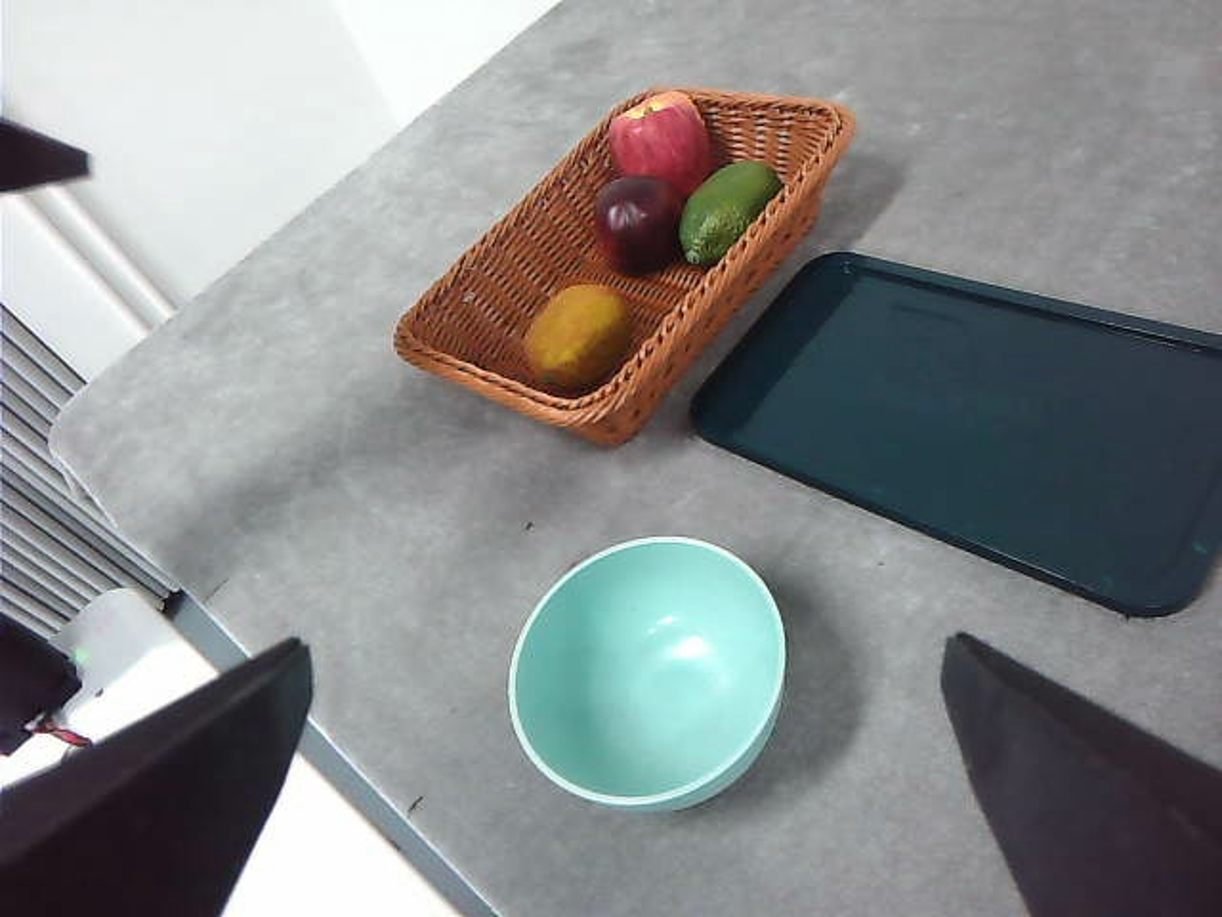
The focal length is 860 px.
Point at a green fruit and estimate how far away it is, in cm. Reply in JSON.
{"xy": [730, 209], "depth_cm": 53.3}
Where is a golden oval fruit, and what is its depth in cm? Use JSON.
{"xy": [579, 335], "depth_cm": 51.0}
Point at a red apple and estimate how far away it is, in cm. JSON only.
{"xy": [661, 140], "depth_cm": 57.9}
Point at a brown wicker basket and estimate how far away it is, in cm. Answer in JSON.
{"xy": [499, 285], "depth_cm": 59.3}
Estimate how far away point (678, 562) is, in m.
0.405
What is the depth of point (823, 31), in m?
0.747
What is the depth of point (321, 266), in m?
0.759
